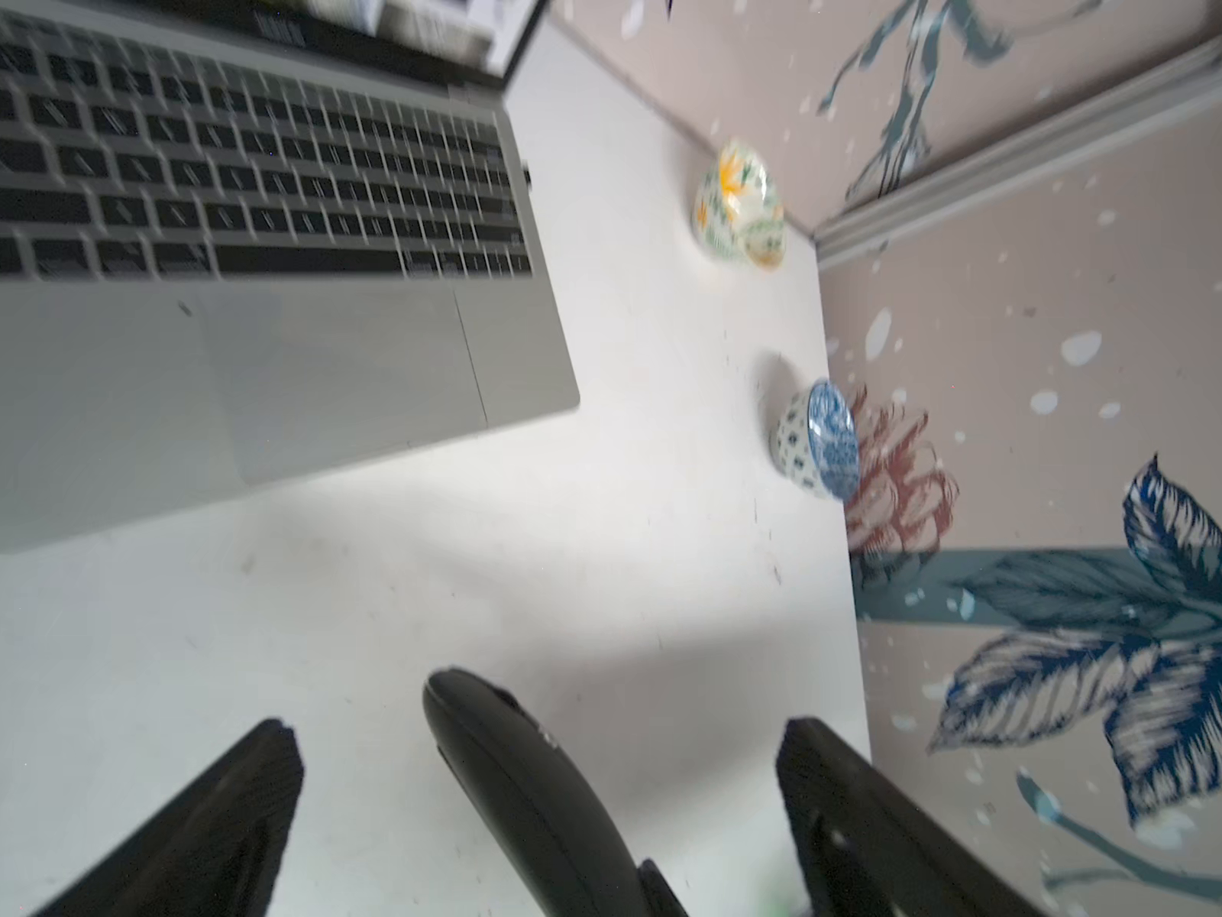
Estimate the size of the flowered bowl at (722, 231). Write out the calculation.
Actual span: about 11.2 cm
Edges: (731, 259), (755, 153)
Span in pixels = sqrt((755 - 731)^2 + (259 - 153)^2) = 109 px
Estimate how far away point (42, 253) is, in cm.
20.2
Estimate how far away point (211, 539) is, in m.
0.226
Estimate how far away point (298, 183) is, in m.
0.269
